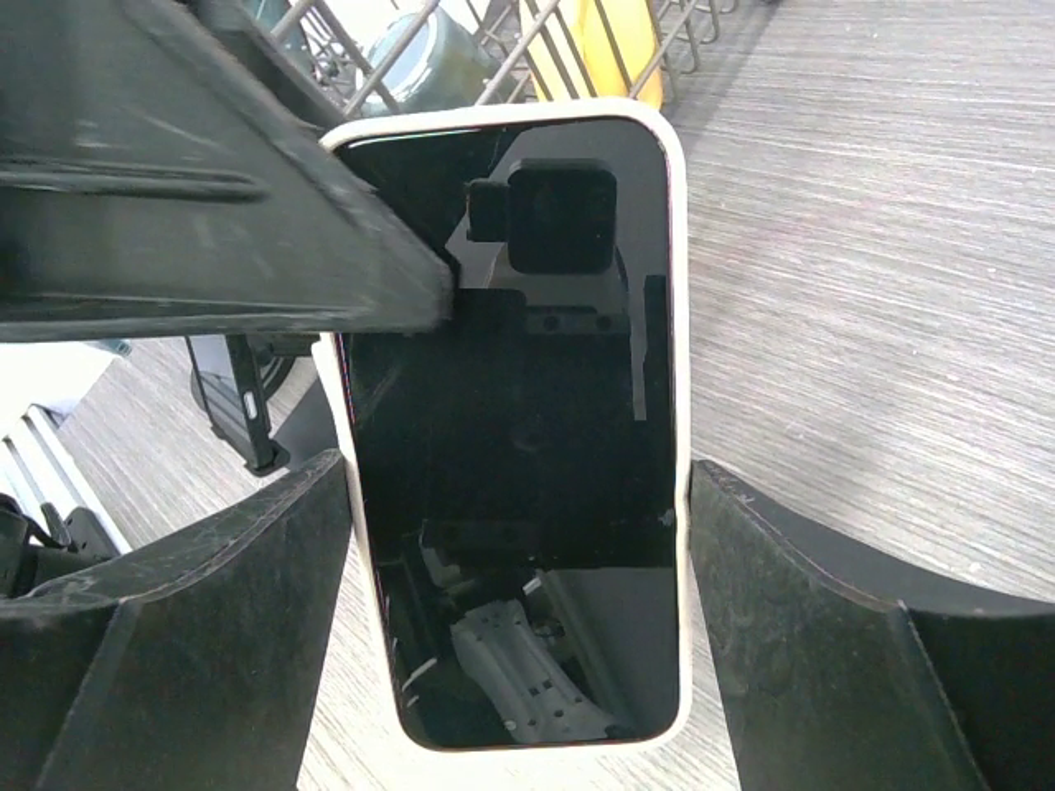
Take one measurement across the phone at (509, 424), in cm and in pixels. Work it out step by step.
True size ≈ 7.4 cm
Edges: (336, 427), (687, 421)
Size in pixels = √((687 − 336)² + (427 − 421)²) = 351 px
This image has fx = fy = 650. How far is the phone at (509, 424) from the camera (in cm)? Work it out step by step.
Depth = focal length × true size / size in pixels = 650 × 7.4 / 351 = 13.7 cm
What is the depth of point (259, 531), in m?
0.096
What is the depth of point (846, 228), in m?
0.368
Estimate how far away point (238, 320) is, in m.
0.110
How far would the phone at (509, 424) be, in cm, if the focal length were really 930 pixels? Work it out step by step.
Depth = focal length × true size / size in pixels = 930 × 7.4 / 351 = 19.6 cm
